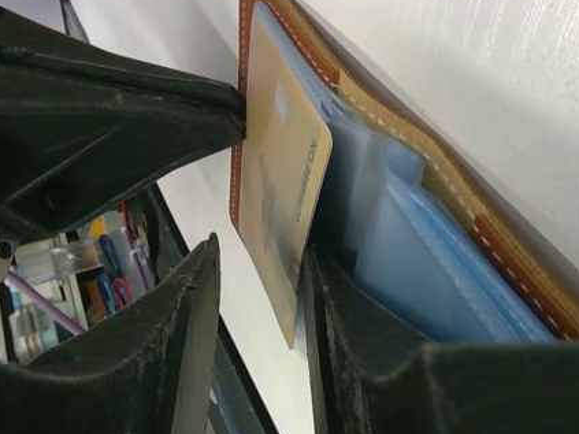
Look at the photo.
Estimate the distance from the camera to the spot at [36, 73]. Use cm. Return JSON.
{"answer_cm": 14.8}

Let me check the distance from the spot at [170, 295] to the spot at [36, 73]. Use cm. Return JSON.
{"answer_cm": 8.6}

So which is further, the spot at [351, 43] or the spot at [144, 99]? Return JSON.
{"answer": "spot at [144, 99]"}

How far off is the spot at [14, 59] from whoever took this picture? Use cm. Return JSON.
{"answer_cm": 14.9}

